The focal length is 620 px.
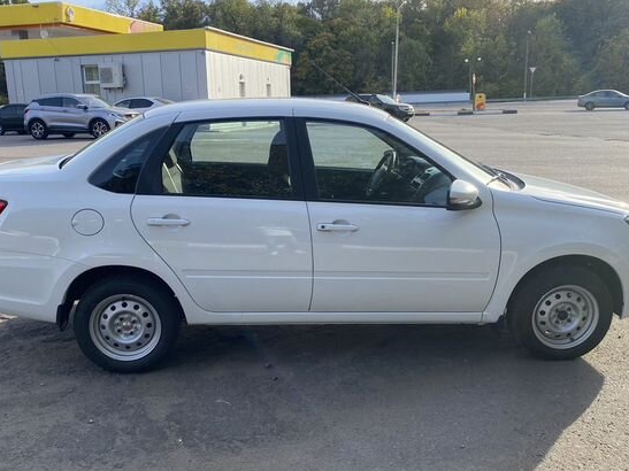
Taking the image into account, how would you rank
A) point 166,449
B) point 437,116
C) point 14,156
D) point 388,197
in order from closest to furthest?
point 166,449, point 388,197, point 14,156, point 437,116

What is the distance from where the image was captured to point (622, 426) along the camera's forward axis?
355 centimetres

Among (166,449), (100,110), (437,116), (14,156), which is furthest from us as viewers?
(437,116)

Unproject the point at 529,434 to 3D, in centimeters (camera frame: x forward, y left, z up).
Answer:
(348, -121, -112)

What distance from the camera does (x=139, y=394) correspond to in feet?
13.0

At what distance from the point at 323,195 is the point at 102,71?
31630 mm

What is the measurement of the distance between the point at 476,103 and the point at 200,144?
4827cm

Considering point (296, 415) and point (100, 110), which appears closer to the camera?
point (296, 415)

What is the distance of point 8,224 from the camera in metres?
4.03

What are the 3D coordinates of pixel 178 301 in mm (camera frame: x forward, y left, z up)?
(4175, 918, -448)

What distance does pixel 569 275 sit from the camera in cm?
418

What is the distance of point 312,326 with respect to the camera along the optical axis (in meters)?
5.11

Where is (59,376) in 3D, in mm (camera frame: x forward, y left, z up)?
(4230, 1761, -972)

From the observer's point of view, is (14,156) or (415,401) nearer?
(415,401)

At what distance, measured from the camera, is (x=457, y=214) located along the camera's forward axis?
158 inches

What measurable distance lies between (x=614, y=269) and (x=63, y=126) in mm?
24030

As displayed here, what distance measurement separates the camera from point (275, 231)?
13.0 feet

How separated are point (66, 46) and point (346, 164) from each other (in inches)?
1292

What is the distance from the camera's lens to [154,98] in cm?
2846

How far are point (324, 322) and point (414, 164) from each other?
3.98ft

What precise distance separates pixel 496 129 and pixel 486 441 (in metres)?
27.0

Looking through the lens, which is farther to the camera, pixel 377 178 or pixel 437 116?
pixel 437 116

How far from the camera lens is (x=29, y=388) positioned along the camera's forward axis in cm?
405
